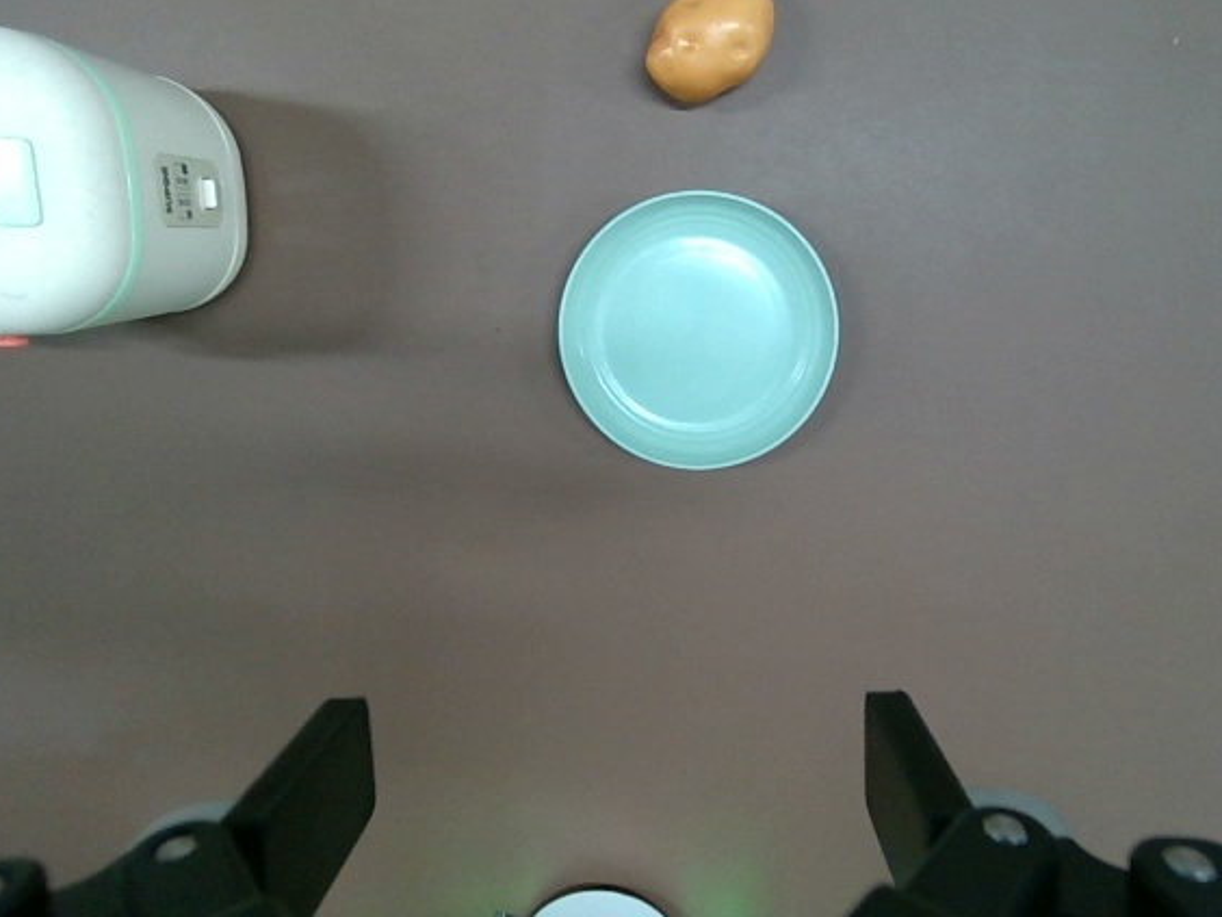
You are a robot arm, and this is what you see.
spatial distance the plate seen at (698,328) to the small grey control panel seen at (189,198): 33.8 centimeters.
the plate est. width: 20.0 centimeters.
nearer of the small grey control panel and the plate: The small grey control panel.
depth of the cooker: 43.8 centimeters.
